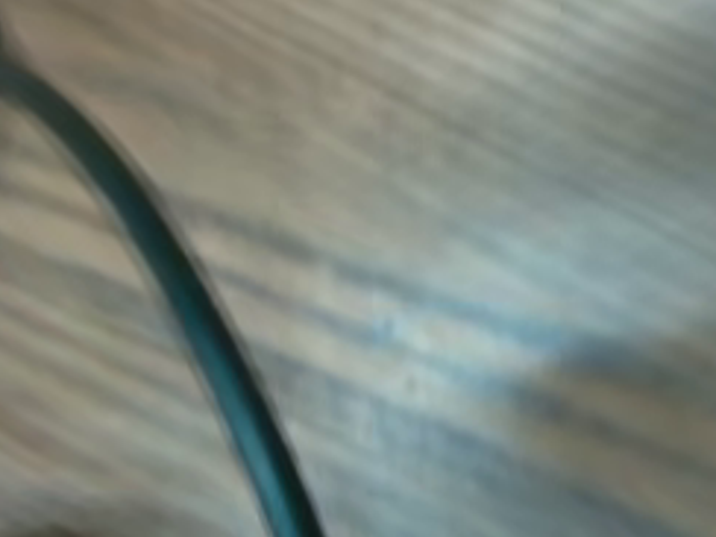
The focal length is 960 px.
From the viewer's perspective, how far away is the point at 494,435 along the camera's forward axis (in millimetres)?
168

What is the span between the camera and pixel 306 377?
0.179m

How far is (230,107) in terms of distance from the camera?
18.2 centimetres

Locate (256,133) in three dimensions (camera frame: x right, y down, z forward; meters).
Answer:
(-0.019, -0.026, 0.180)

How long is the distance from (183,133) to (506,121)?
0.206 feet

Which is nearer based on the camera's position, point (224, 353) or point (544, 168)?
point (544, 168)

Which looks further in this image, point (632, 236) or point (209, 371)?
point (209, 371)

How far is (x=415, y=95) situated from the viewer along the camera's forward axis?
17.0 cm

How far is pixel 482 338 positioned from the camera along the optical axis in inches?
6.61

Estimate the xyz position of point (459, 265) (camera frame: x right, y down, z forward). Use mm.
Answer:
(18, -1, 169)

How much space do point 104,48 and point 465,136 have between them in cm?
7.6

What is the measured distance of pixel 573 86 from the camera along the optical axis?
161 millimetres

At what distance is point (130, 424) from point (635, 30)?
12.1 centimetres

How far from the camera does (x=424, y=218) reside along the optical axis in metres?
0.170

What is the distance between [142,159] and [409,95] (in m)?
0.056

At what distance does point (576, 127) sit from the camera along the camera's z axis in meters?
0.161

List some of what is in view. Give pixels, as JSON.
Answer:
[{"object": "black strand", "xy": [186, 286]}]
